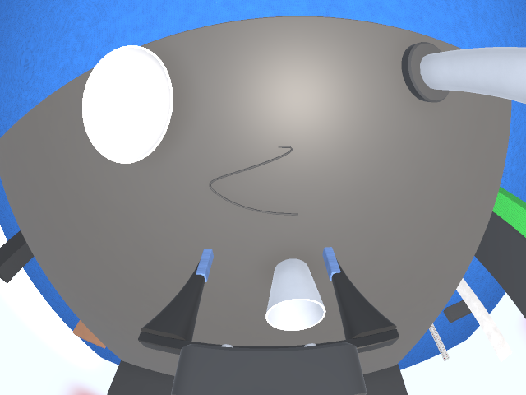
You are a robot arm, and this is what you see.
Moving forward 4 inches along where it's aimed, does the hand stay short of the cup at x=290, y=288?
no
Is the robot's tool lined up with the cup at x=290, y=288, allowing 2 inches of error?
no
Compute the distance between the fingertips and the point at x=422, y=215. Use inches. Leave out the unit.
13
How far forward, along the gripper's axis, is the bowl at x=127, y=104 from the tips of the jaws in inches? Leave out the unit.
7
